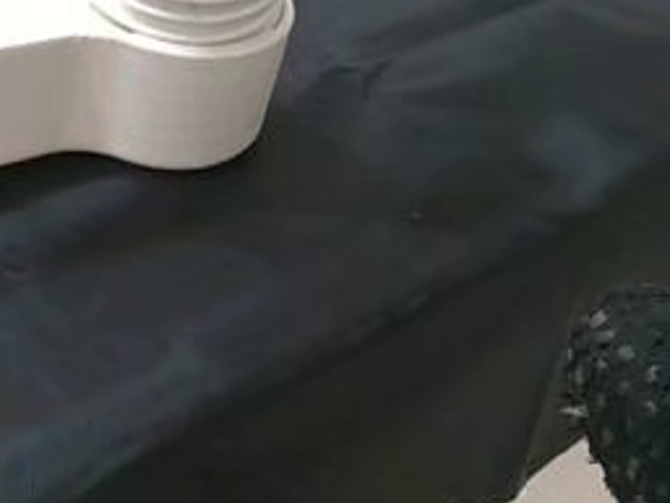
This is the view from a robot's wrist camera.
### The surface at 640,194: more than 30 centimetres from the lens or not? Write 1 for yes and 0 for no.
1

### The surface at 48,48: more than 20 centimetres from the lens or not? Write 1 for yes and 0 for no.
1

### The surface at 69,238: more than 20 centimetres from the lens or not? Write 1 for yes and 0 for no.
1

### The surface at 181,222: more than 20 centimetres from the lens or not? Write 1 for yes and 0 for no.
1

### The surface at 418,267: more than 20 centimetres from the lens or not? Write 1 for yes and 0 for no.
1

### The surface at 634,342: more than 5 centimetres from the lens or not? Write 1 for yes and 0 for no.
1

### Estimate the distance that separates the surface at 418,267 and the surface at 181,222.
7 centimetres

